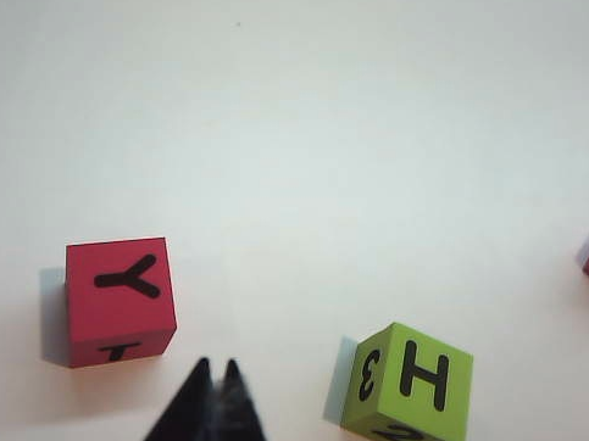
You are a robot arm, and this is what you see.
How deep is the red block at <120, 291> relative to the fingertips, in the gripper's pointing direction?
144mm forward.
How far must I translate sideways so my jaws align with the red block at <120, 291>?
Approximately 67mm left.
How far off is the green block at <410, 384> from the fingertips in each gripper direction?
It needs 83mm right, 169mm down and 137mm forward.
